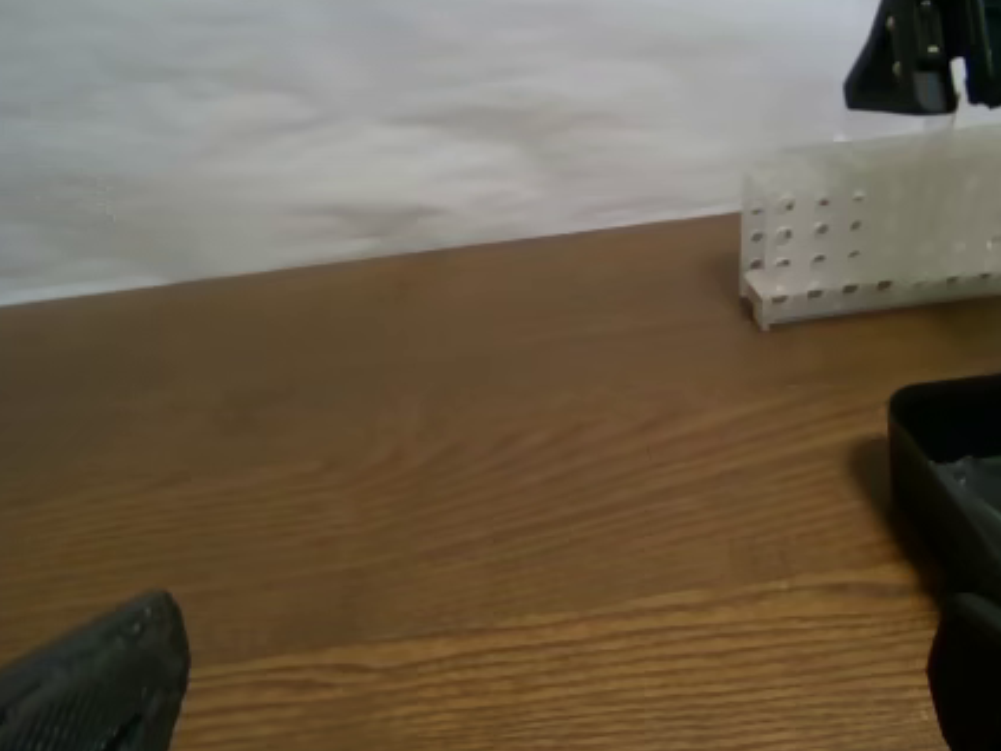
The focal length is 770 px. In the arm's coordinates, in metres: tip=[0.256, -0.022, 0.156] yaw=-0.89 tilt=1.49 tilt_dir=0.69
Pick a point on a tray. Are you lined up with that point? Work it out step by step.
Tray: pixel (995, 464)
Spot straight below the gripper: below the image
Error right in the image ~ 0.181 m
Error up in the image ~ 0.212 m
Image right, in the arm's axes = (cos(yaw), sin(yaw)) = (cos(-0.89), sin(-0.89)) = (0.629, -0.777)
Image up, in the arm's axes = (-sin(yaw), cos(yaw)) = (0.777, 0.629)
Move = error right * image right + error up * image up = 0.181 * (0.629, -0.777) + 0.212 * (0.777, 0.629) = (0.279, -0.007) m
Goal = tip + move = (0.256, -0.022) + (0.279, -0.007) = (0.535, -0.029) m
Distance to move = sqrt(0.279**2 + (-0.007)**2) = 0.279 m
Lined up (within 0.02 m)? 0.279 >= 0.02, so no
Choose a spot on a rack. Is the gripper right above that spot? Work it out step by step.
Rack: pixel (900, 230)
Spot straight below the gripper: below the image
Error right in the image ~ 0.187 m
Error up in the image ~ 0.369 m
Image right, in the arm's axes = (cos(yaw), sin(yaw)) = (cos(-0.89), sin(-0.89)) = (0.629, -0.777)
Image up, in the arm's axes = (-sin(yaw), cos(yaw)) = (0.777, 0.629)
Move = error right * image right + error up * image up = 0.187 * (0.629, -0.777) + 0.369 * (0.777, 0.629) = (0.404, 0.087) m
Goal = tip + move = (0.256, -0.022) + (0.404, 0.087) = (0.660, 0.065) m
Distance to move = sqrt(0.404**2 + 0.087**2) = 0.413 m
Lined up (within 0.02 m)? 0.413 >= 0.02, so no
